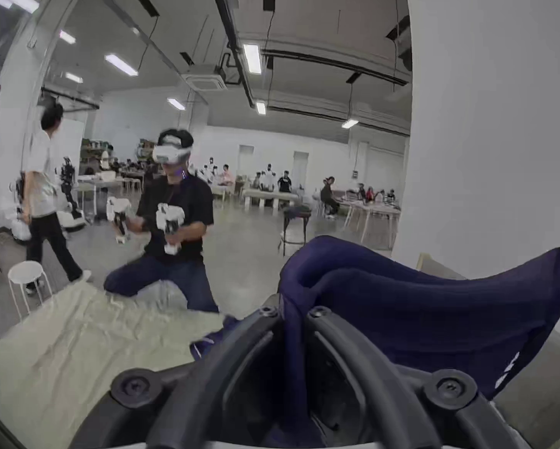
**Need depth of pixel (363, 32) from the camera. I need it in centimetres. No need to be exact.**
The camera is 394 cm from pixel (363, 32).

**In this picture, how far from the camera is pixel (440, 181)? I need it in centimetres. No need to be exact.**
It's roughly 100 cm from the lens.

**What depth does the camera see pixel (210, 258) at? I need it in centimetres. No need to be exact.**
285 cm from the camera.

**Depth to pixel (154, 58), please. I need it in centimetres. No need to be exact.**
575 cm or so.

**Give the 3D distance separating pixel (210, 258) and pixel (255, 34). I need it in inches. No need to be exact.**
~244 in

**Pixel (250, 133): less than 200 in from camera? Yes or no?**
no

